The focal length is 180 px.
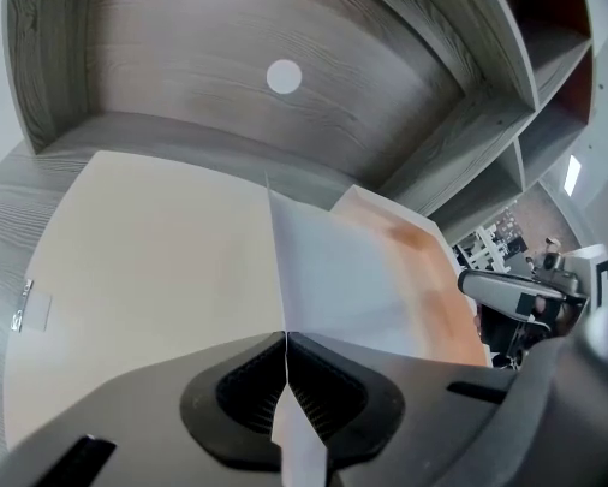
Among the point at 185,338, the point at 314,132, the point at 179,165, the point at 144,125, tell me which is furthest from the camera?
the point at 314,132

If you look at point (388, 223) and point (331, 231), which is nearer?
point (331, 231)

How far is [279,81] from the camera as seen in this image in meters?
0.209

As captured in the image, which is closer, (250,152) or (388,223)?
(250,152)

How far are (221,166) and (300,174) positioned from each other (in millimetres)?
127

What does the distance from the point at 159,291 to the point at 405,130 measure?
17.56 inches

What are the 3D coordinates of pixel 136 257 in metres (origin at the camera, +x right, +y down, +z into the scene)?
(-0.138, 0.012, 0.114)

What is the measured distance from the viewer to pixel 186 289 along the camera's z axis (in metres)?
0.126

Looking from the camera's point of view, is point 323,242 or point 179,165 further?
point 323,242

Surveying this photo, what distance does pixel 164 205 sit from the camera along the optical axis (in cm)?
13.6

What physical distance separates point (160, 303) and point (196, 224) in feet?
0.244

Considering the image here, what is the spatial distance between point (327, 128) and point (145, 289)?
0.340 metres

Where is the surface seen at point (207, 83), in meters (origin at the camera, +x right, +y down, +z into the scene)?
(-0.132, -0.230, 0.186)

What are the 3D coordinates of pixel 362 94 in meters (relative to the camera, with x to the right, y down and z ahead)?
(0.099, -0.239, 0.240)

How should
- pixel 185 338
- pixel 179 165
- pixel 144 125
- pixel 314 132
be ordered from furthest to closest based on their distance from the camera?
pixel 314 132 → pixel 144 125 → pixel 179 165 → pixel 185 338

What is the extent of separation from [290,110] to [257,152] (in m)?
0.086

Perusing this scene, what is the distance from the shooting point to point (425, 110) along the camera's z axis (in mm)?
263

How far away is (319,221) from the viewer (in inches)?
9.12

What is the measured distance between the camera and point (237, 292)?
0.141 meters

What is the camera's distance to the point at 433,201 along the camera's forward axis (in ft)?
0.985

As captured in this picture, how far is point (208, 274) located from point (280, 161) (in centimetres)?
21.8

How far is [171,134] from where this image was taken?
19.5cm

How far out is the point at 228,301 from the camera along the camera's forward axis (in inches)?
5.36
